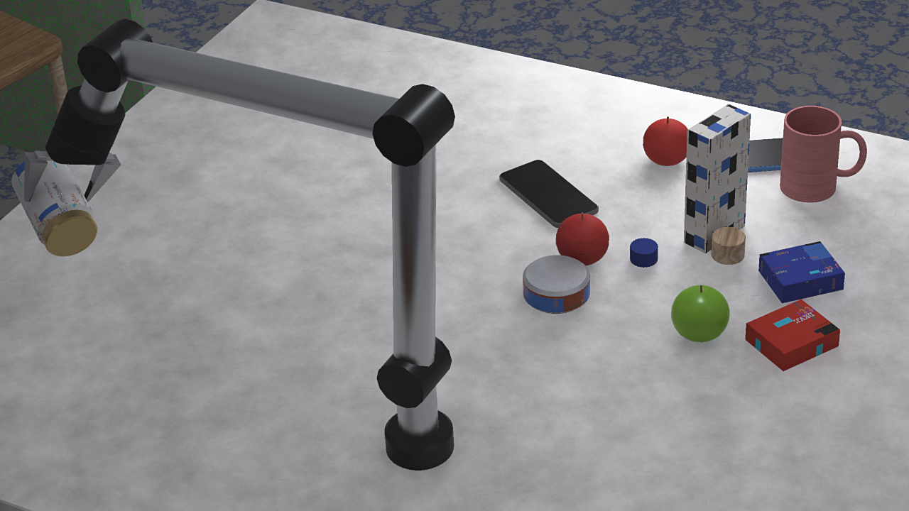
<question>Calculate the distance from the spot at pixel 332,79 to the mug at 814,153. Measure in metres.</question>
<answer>approx. 0.76 m</answer>
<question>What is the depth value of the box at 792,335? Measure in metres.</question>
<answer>approx. 2.37 m</answer>
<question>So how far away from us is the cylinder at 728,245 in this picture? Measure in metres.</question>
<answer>approx. 2.52 m</answer>
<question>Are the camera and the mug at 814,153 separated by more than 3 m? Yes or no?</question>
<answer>no</answer>
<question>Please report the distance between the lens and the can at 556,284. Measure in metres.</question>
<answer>approx. 2.46 m</answer>
